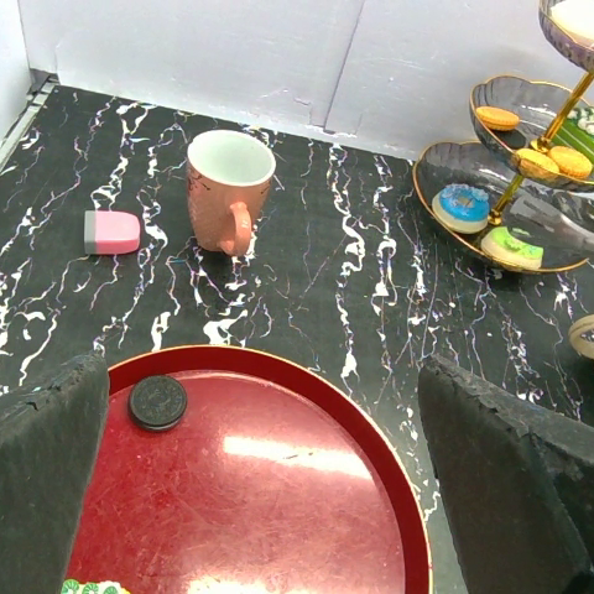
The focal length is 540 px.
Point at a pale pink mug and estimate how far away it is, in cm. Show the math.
Position in the image: (230, 157)
Edges: (209, 249), (238, 132)
Span in the image = √((238 − 209)² + (249 − 132)²) = 121 px
Physical span ≈ 11.6 cm
Distance = focal length × physical span / span in the image = 540 × 11.6 / 121 = 51.8 cm
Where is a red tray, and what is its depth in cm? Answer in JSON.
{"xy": [255, 501], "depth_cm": 40.0}
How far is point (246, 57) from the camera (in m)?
0.67
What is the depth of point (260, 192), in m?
0.49
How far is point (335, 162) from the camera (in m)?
0.70
